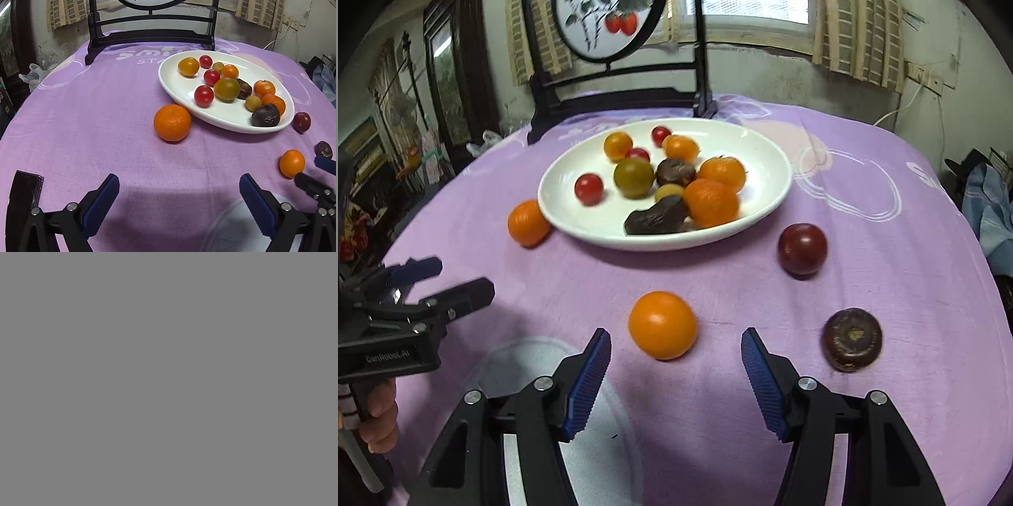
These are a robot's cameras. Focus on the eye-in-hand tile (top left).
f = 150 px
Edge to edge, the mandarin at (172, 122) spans 0.045 metres.
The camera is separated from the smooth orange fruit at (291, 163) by 0.145 metres.
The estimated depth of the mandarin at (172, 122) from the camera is 0.166 metres.
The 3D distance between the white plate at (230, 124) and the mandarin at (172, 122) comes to 0.065 metres.
